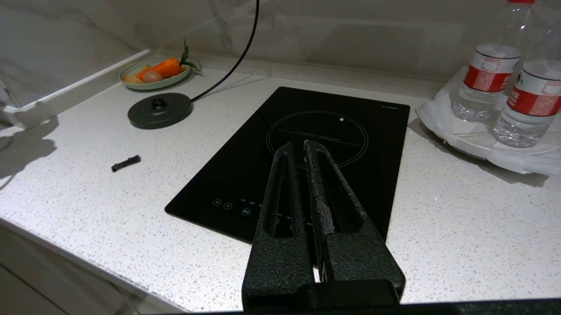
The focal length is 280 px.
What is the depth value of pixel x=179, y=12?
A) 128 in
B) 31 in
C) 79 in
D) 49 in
B)
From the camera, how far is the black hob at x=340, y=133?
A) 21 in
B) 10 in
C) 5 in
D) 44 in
A)
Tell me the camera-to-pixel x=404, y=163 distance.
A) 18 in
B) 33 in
A)
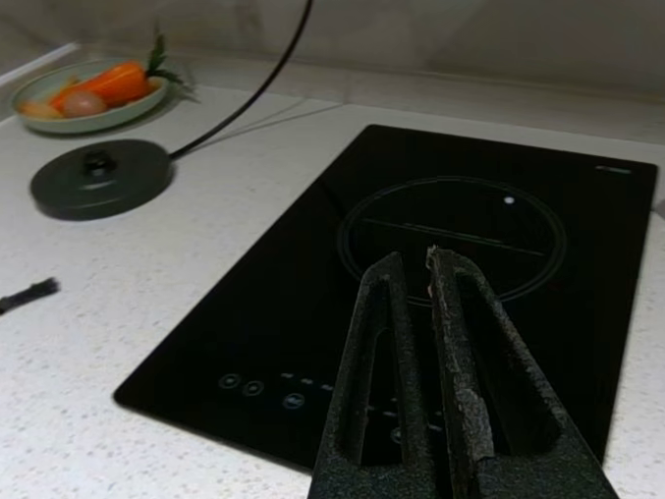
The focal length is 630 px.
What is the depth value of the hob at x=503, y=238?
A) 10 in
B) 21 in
B)
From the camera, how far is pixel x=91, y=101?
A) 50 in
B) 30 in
B)
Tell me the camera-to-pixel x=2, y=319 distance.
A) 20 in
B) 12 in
A)
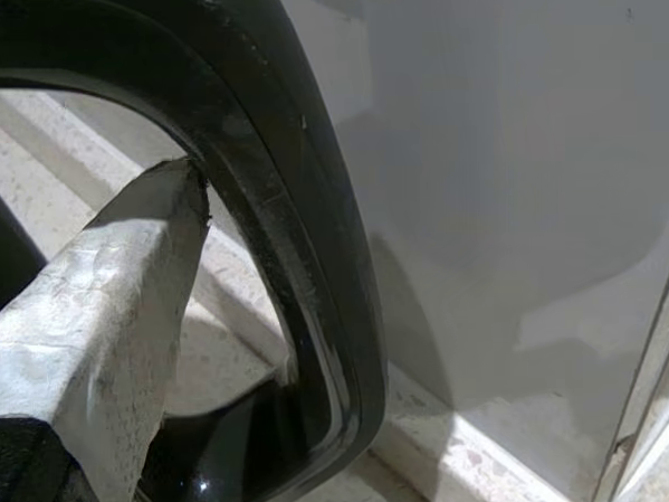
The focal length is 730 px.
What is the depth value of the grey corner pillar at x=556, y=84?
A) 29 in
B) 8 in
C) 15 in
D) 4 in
D)
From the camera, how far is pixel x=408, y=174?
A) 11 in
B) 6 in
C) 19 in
B)
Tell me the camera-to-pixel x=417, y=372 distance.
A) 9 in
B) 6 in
A)
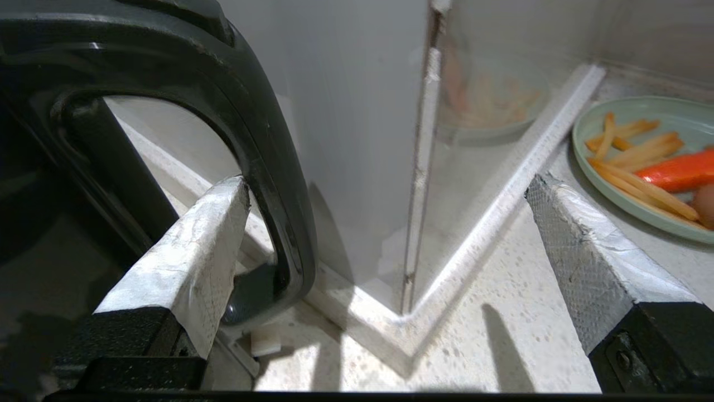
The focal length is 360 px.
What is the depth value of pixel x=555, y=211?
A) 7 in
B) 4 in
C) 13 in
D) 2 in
B)
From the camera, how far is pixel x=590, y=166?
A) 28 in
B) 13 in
B)
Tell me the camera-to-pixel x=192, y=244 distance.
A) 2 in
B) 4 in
B)
